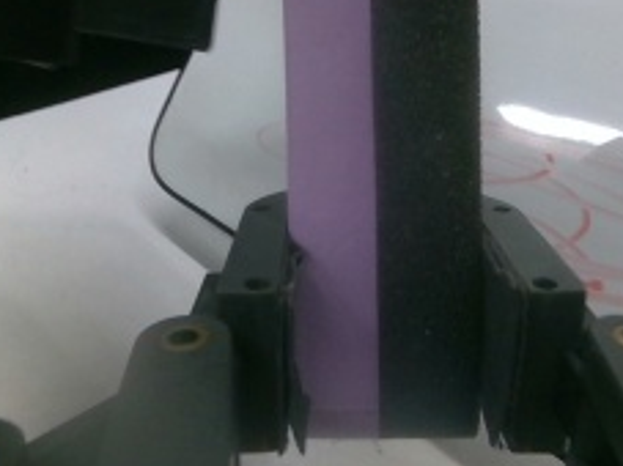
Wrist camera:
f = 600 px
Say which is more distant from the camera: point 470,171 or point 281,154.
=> point 281,154
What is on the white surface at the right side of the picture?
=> There are red marker scribbles on it.
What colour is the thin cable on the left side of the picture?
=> Black
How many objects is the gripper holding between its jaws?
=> The gripper is holding one object.
